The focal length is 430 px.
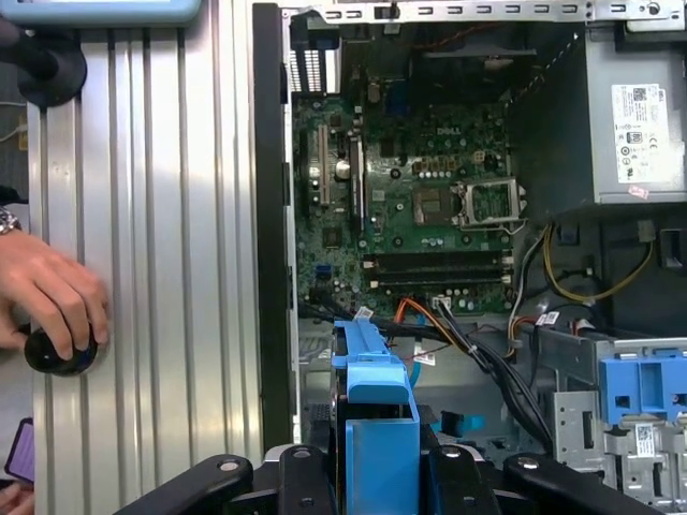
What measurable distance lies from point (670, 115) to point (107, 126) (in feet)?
1.800

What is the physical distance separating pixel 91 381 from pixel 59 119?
0.988ft

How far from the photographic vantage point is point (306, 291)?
17.90 inches

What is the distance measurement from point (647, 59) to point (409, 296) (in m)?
0.285

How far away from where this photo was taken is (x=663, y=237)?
333 mm

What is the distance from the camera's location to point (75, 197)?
480mm

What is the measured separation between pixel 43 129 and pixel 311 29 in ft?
1.183

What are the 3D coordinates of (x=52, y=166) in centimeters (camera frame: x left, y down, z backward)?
(33.0, -10.9, -48.1)

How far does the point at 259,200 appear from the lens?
30.5 cm

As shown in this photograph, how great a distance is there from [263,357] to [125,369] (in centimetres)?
25.8

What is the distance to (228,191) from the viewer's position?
482 mm

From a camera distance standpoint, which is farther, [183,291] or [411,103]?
[183,291]

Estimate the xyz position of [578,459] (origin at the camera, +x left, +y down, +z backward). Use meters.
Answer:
(-0.177, 0.147, -0.314)

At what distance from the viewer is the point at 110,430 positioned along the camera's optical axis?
18.51 inches

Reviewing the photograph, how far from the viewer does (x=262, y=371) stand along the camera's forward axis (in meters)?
0.302

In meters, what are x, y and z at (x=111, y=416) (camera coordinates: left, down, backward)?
(0.256, 0.172, -0.471)

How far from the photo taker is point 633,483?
1.019ft

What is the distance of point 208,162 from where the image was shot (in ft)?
1.587

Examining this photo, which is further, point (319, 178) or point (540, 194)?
point (319, 178)

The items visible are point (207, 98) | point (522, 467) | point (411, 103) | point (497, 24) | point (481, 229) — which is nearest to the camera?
point (522, 467)

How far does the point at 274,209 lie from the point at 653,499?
0.350m

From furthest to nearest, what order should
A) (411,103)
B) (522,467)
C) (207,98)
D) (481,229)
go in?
(207,98) > (481,229) > (411,103) > (522,467)

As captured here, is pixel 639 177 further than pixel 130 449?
No
